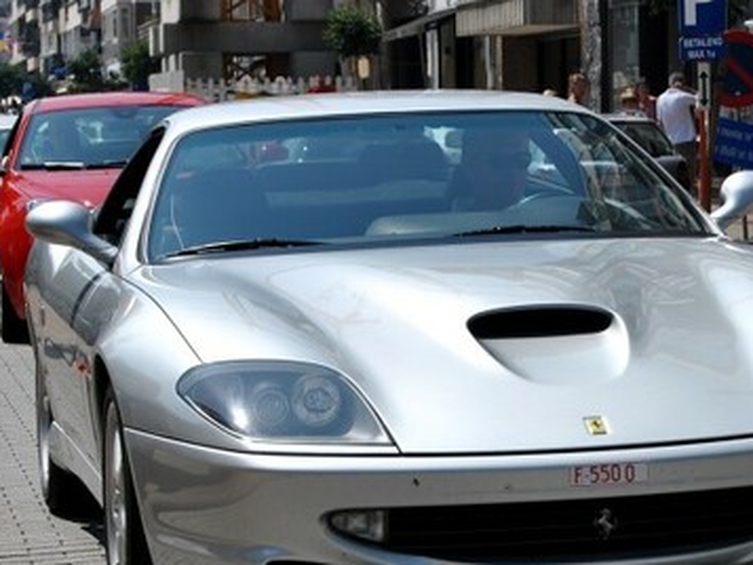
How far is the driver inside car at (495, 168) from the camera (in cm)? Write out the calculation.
Edges: (491, 127), (491, 210)
True size ≈ 24.7 cm
Size in the image = 210 − 127 = 83 px
Focal length ≈ 2560 px
Distance from the camera = focal length × true size / size in the image = 2560 × 24.7 / 83 = 761.8 cm
